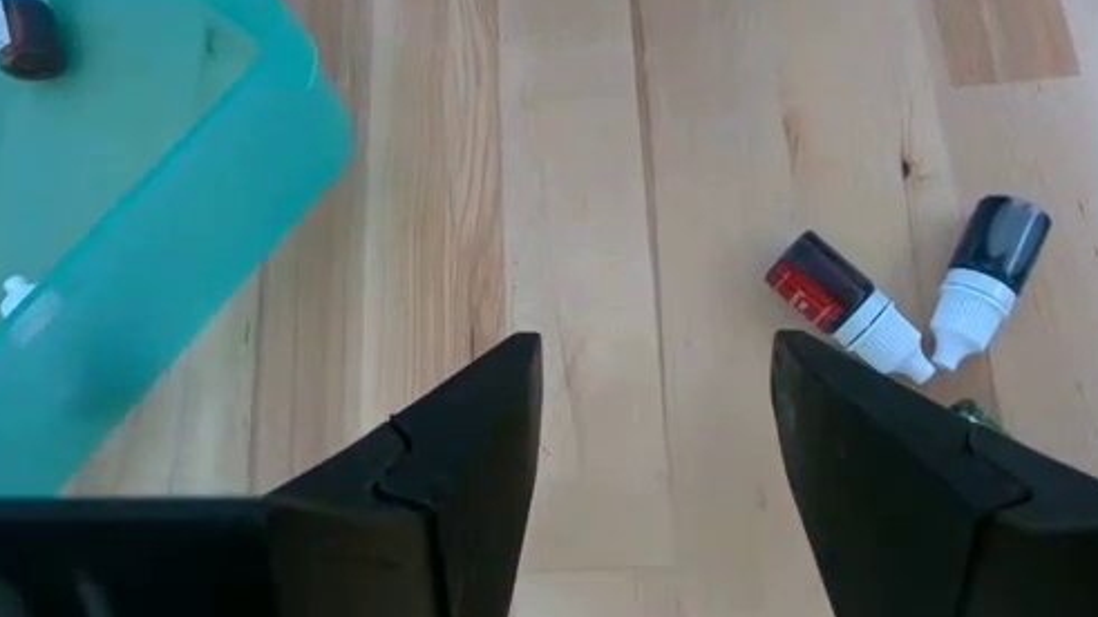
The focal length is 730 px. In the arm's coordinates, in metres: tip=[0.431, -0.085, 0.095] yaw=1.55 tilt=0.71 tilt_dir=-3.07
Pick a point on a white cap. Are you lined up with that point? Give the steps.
White cap: pixel (976, 298)
Going straight down, the gripper lands at: (662, 433)
Error right in the image: about 0.082 m
Error up in the image: about 0.031 m
Image right, in the arm's axes = (cos(yaw), sin(yaw)) = (cos(1.55), sin(1.55)) = (0.021, 1.000)
Image up, in the arm's axes = (-sin(yaw), cos(yaw)) = (-1.000, 0.021)
Move = error right * image right + error up * image up = 0.082 * (0.021, 1.000) + 0.031 * (-1.000, 0.021) = (-0.029, 0.083) m
New position = tip + move = (0.431, -0.085) + (-0.029, 0.083) = (0.402, -0.002) m
Length of the move = sqrt((-0.029)^2 + 0.083^2) = 0.088 m
Lined up (within 0.02 m)? 0.088 >= 0.02, so no
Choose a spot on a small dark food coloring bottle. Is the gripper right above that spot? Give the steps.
Small dark food coloring bottle: pixel (21, 23)
Going straight down, the gripper lands at: (662, 433)
Error right in the image: about -0.210 m
Error up in the image: about 0.133 m
Image right, in the arm's axes = (cos(yaw), sin(yaw)) = (cos(1.55), sin(1.55)) = (0.021, 1.000)
Image up, in the arm's axes = (-sin(yaw), cos(yaw)) = (-1.000, 0.021)
Move = error right * image right + error up * image up = -0.210 * (0.021, 1.000) + 0.133 * (-1.000, 0.021) = (-0.137, -0.207) m
New position = tip + move = (0.431, -0.085) + (-0.137, -0.207) = (0.294, -0.292) m
Length of the move = sqrt((-0.137)^2 + (-0.207)^2) = 0.248 m
Lined up (within 0.02 m)? 0.248 >= 0.02, so no
